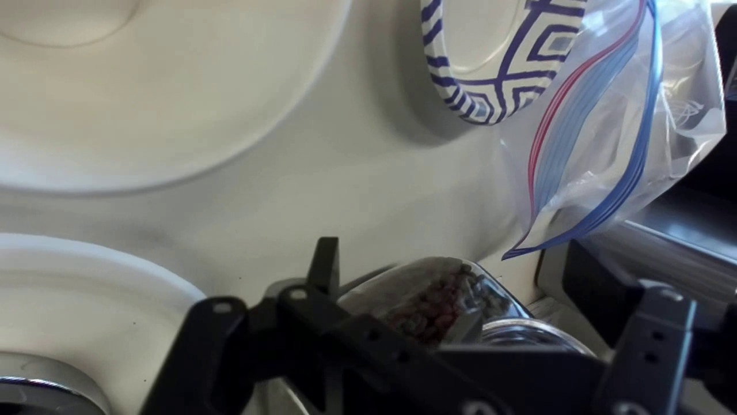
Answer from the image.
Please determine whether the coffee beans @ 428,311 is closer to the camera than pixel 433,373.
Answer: No.
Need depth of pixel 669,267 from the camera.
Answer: Pixel 669,267 sits about 0.391m away.
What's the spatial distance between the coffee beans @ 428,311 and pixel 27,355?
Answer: approx 0.178m
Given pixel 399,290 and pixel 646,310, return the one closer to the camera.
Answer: Pixel 646,310, I think.
